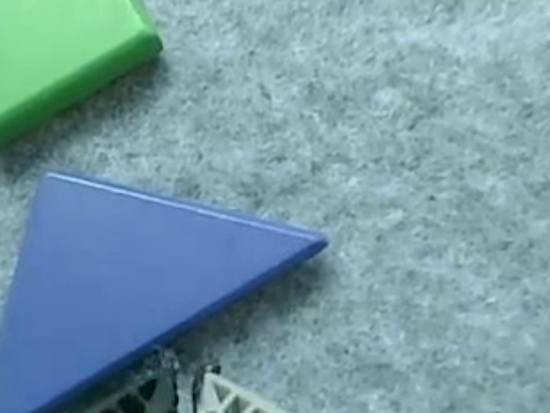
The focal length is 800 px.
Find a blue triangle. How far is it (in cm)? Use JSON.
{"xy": [122, 281], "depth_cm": 12.7}
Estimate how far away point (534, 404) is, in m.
0.129
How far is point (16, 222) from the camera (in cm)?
14.0
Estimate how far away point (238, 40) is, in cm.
13.9
